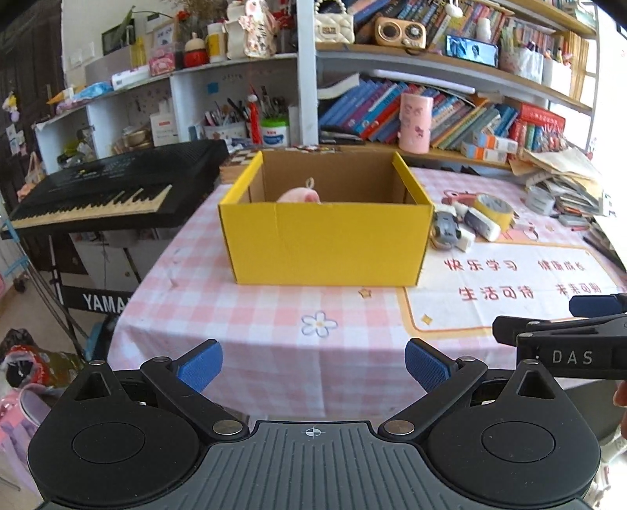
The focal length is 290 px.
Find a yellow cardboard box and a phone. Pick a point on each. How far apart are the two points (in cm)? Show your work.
Yellow cardboard box: pixel (366, 234), depth ≈ 32.3 cm
Phone: pixel (462, 48), depth ≈ 54.1 cm
Offset across the image ≈ 64.7 cm
Depth offset = 54.1 − 32.3 = 21.8 cm
Total distance = √(offset across the image² + depth offset²) = √(64.7² + 21.8²) = 68.3 cm
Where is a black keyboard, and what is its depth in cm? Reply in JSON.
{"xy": [151, 188], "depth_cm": 62.2}
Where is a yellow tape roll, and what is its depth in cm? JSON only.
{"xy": [493, 211], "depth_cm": 46.1}
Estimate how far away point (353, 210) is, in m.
0.305
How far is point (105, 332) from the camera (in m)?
1.035
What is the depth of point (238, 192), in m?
0.353
